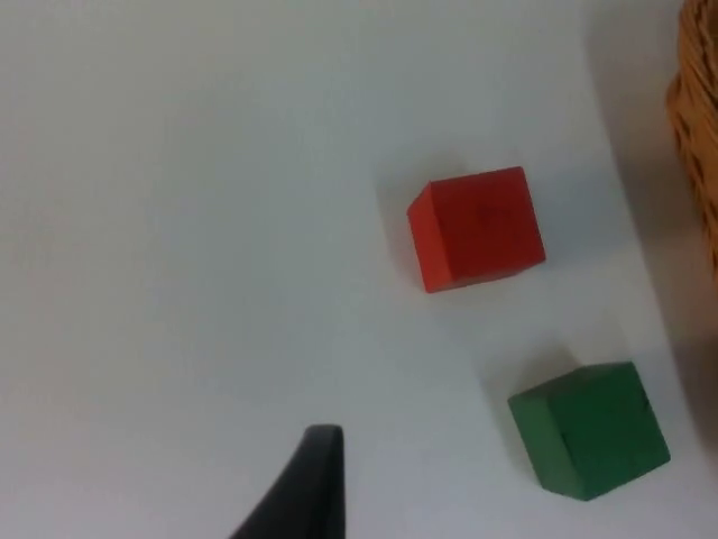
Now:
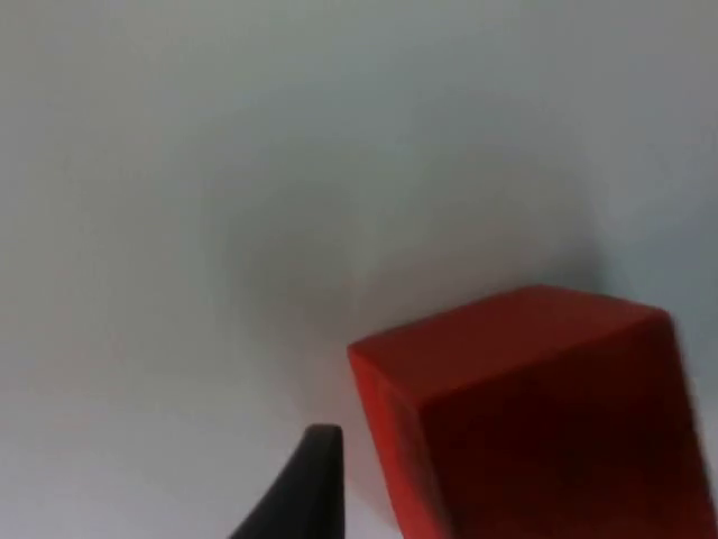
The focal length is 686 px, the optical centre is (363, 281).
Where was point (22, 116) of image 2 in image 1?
[290, 115]
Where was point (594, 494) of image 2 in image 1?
[494, 227]
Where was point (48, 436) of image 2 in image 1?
[288, 231]
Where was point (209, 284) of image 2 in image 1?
[352, 182]
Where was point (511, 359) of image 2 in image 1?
[465, 181]
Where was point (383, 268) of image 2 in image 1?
[423, 184]
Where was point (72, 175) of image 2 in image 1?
[305, 137]
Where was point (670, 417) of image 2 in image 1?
[524, 205]
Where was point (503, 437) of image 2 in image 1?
[460, 202]
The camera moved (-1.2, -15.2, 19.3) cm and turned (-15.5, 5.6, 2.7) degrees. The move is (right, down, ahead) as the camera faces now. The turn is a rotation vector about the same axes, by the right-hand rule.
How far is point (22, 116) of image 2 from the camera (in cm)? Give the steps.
In image 1: (290, 115)
Lens distortion: small
Corrected for the turn = (290, 115) rotated by (15.5, -5.6, -2.7) degrees = (195, -100)
Disparity in y = -100 - 116 = -216 px
Pixels from centre = -100 - 281 = -381 px
Depth = (focal length * move down - pixels from centre * move ahead) / disparity = (686 * (-15.2) - (-381) * 19.3) / (-216) = (-10427.2 - (-7353.3)) / (-216) = -3073.9 / (-216) = 14.2 cm
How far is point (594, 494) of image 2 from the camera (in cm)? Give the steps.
In image 1: (494, 227)
Lens distortion: small
Corrected for the turn = (494, 227) rotated by (15.5, -5.6, -2.7) degrees = (424, 28)
Disparity in y = 28 - 494 = -466 px
Pixels from centre = 28 - 281 = -253 px
Depth = (focal length * move down - pixels from centre * move ahead) / disparity = (686 * (-15.2) - (-253) * 19.3) / (-466) = (-10427.2 - (-4882.9)) / (-466) = -5544.3 / (-466) = 11.9 cm
